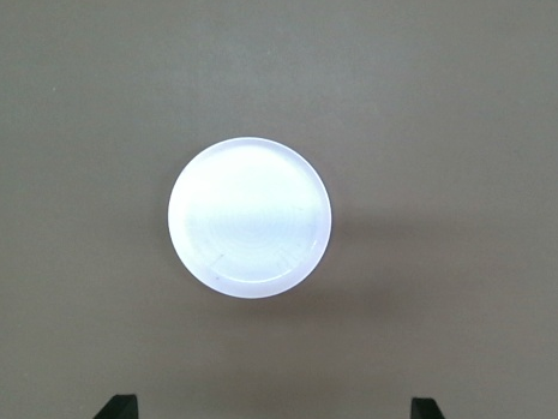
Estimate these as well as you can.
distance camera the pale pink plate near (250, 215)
Looks like 21.6 inches.
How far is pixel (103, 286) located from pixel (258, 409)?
That's roughly 9.7 inches.
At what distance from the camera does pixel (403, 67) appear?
It's roughly 20.7 inches from the lens.
